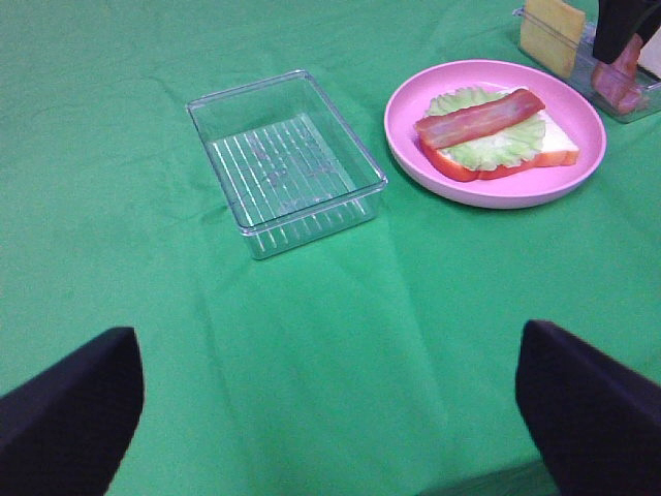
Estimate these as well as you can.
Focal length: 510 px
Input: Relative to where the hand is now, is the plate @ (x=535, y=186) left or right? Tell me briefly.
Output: Right, as far as I can tell.
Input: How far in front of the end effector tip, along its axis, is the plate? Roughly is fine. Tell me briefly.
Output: 14 inches or so.
